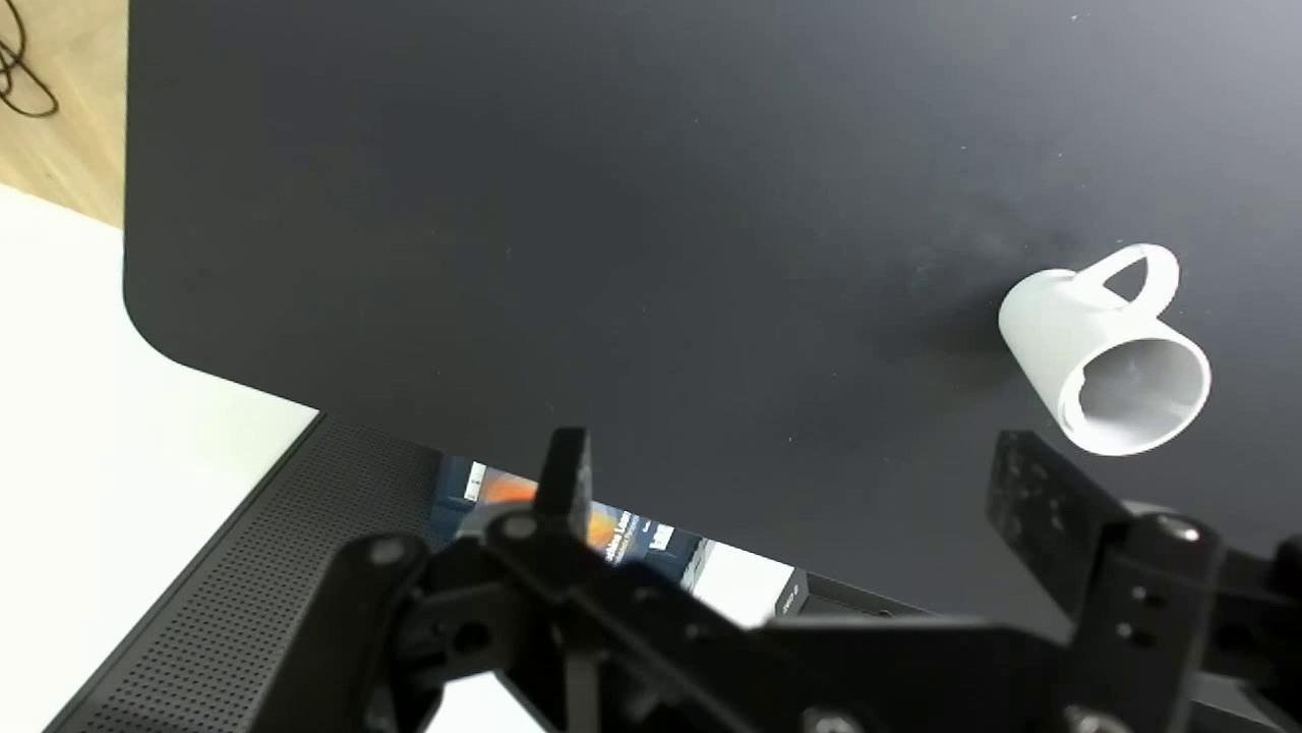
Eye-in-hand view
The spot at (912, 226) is 0.0 cm above the work surface.
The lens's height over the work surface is 53.2 cm.
